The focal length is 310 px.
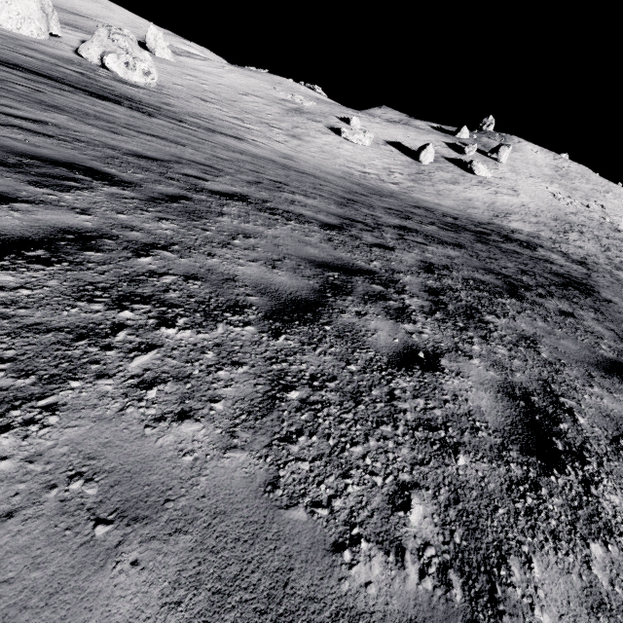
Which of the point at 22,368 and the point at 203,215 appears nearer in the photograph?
the point at 22,368

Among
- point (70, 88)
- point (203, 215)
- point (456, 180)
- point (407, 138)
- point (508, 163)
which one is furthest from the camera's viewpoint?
point (508, 163)

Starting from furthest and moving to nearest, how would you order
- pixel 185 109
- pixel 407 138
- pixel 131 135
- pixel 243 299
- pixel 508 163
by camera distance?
pixel 508 163
pixel 407 138
pixel 185 109
pixel 131 135
pixel 243 299

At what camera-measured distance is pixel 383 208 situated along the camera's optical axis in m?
12.7

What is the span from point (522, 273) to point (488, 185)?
34499 millimetres

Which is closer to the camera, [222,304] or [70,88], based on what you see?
[222,304]

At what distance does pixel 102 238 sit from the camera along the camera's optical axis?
2.77 m

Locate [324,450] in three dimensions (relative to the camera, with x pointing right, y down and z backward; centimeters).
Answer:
(7, 72, -162)

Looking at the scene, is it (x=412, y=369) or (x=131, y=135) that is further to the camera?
(x=131, y=135)

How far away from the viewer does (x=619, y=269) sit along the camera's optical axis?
924 inches

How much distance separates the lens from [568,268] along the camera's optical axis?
1546 centimetres

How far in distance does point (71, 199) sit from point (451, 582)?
4373 mm

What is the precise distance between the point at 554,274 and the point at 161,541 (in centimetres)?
1435

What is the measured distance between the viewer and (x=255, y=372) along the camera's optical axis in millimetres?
1950

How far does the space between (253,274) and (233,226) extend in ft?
4.87

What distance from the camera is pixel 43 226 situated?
2611mm

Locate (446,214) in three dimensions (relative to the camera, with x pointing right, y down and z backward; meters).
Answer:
(9.00, -6.47, -20.80)

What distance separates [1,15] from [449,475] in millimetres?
35820

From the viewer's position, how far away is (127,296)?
2.17 metres

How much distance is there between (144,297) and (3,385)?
99 cm

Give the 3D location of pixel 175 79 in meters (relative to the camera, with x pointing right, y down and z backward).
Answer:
(-12.65, -21.63, -29.02)

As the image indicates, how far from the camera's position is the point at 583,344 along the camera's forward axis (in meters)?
4.99

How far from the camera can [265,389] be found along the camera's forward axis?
1849 millimetres
